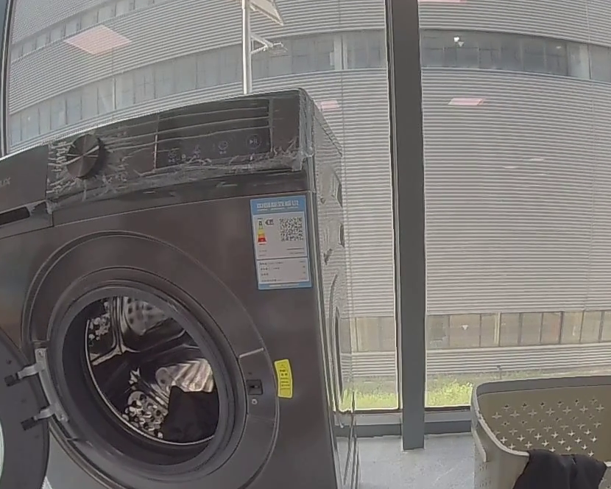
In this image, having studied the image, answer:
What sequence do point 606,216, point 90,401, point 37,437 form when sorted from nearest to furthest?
point 37,437, point 90,401, point 606,216

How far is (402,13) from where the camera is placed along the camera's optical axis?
905 millimetres

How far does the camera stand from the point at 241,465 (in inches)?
20.49

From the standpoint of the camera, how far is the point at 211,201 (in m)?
0.48

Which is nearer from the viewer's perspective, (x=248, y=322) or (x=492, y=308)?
(x=248, y=322)

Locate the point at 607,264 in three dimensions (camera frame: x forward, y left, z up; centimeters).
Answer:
(94.0, -90.3, -1.8)

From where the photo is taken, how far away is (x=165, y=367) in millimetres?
670

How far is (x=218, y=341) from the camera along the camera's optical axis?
0.51 meters

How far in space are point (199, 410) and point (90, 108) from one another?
109.4cm

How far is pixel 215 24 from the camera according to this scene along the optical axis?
3.724 ft

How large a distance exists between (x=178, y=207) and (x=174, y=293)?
0.11 m

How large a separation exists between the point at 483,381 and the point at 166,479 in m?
0.94

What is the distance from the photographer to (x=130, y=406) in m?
0.68

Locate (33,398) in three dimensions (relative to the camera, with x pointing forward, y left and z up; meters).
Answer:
(0.545, 0.461, -0.223)

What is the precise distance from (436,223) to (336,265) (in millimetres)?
483

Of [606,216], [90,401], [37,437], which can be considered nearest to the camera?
[37,437]

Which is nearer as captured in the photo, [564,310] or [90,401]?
[90,401]

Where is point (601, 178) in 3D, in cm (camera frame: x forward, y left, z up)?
(92.1, -83.7, 23.6)

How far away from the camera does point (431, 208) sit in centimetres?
102.4

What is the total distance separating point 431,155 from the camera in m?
1.01

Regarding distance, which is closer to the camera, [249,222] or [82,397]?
[249,222]

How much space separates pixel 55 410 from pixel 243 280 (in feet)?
1.44

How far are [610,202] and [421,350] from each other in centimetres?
72.9
